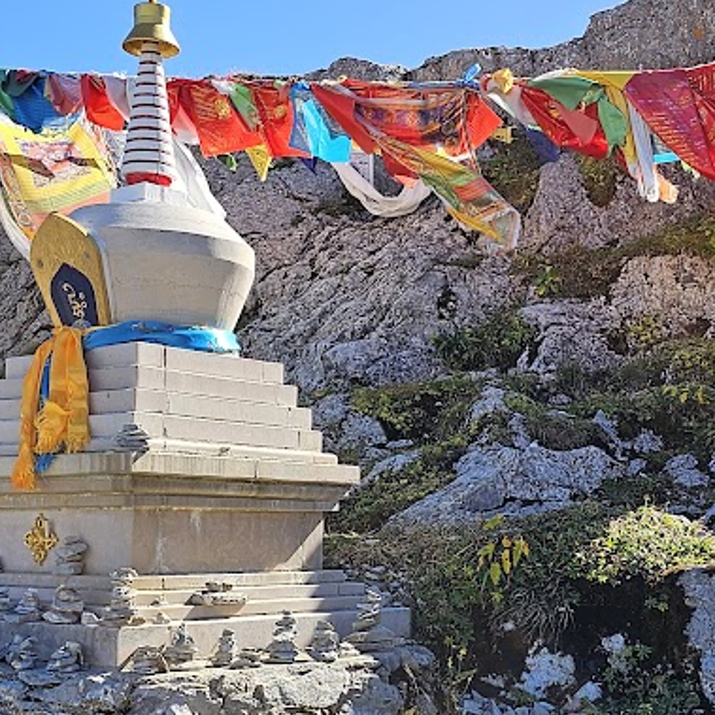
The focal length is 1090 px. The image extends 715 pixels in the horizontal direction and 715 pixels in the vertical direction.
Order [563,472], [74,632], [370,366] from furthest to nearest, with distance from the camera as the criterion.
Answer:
[370,366] → [563,472] → [74,632]

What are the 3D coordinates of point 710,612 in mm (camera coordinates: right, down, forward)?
(2379, 1718, 7236)

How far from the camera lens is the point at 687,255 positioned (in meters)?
13.8

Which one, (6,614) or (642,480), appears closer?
(6,614)

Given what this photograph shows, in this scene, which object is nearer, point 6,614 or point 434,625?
point 6,614

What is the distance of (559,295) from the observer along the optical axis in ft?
48.6

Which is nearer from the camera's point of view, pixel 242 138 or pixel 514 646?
pixel 514 646

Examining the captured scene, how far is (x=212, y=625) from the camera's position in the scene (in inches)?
247

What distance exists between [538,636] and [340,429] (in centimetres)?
569

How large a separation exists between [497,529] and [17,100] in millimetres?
6620

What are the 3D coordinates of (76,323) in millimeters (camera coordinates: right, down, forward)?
(-1904, -224, 7482)

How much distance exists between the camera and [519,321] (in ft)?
47.4

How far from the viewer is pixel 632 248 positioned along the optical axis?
1458cm

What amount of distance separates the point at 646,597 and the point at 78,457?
3962 mm

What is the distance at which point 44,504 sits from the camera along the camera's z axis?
6.88 m

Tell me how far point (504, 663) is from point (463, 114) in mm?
5848

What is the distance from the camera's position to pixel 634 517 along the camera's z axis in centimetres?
859

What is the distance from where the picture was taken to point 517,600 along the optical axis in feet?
25.7

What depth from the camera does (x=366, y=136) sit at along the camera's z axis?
1133 cm

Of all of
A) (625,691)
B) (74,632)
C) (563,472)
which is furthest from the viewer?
(563,472)

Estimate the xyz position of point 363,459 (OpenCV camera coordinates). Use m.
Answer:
(0.07, 1.15, 12.23)

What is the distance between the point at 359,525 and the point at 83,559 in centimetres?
412

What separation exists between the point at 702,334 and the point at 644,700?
697 cm
